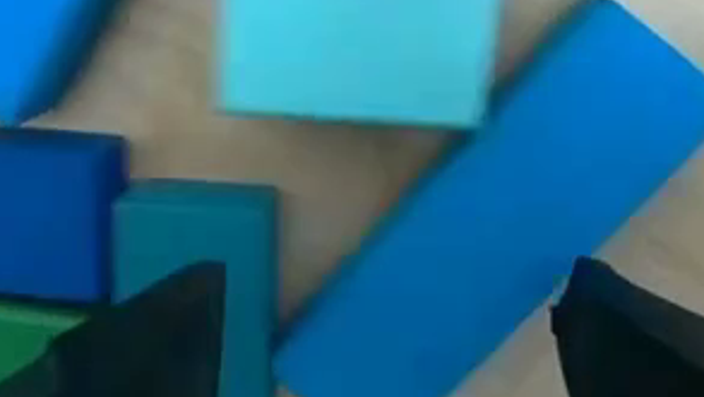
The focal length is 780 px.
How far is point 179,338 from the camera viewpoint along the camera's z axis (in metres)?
0.08

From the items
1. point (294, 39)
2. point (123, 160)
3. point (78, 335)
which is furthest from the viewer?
point (123, 160)

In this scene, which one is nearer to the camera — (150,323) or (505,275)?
(150,323)

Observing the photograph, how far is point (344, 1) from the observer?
0.10 meters

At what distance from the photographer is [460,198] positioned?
114 millimetres

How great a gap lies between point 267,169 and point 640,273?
6.4cm

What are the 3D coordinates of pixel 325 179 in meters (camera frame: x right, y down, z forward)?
(-0.005, -0.003, 0.131)

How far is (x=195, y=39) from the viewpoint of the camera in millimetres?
125

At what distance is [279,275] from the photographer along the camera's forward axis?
136 mm

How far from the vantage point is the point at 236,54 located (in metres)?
0.11

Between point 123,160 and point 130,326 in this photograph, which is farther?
point 123,160

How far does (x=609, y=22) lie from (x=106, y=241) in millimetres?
82

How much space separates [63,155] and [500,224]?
0.221 feet

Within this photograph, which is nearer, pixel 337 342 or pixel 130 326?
pixel 130 326

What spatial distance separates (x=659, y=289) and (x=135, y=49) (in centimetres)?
9.5

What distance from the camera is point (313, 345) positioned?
0.410 ft

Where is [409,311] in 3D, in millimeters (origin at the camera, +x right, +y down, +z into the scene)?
(9, 17, 121)

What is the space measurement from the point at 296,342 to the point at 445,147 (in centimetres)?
3.9

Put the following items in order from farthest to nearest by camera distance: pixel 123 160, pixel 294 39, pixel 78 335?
pixel 123 160 → pixel 294 39 → pixel 78 335

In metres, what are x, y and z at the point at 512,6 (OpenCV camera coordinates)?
(0.025, -0.030, 0.119)

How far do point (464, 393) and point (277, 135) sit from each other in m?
0.06

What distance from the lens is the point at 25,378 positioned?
0.07 m

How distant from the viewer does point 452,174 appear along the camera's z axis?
114 mm
